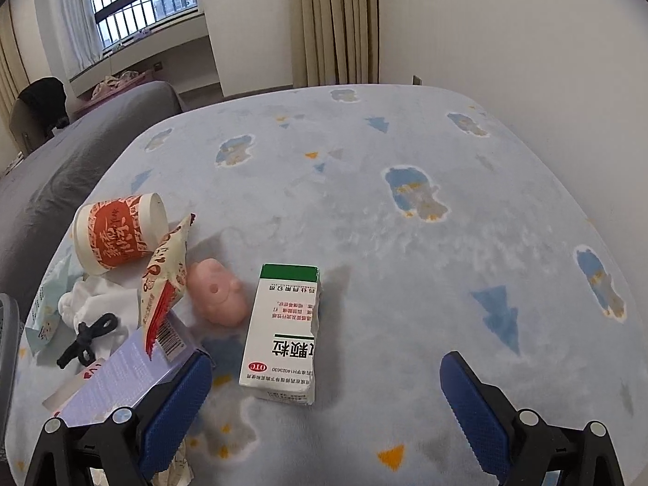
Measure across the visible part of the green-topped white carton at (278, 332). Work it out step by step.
Real size ≈ 3.8 cm
Opposite edges: (248, 330), (317, 336)
Apparent size = √((317 − 248)² + (336 − 330)²) = 69 px
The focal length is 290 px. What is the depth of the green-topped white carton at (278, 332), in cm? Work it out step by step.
Distance from the camera = focal length × real size ÷ apparent size = 290 × 3.8 ÷ 69 = 16.0 cm
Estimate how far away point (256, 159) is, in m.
0.310
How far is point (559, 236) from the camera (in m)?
0.217
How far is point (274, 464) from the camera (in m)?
0.136
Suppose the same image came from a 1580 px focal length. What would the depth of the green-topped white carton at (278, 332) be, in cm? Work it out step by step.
Distance from the camera = focal length × real size ÷ apparent size = 1580 × 3.8 ÷ 69 = 87.0 cm
